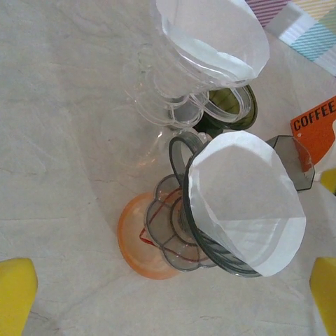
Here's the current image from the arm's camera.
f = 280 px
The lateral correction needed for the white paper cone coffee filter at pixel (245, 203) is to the right.
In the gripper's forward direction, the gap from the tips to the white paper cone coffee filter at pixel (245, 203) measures 13.4 cm.
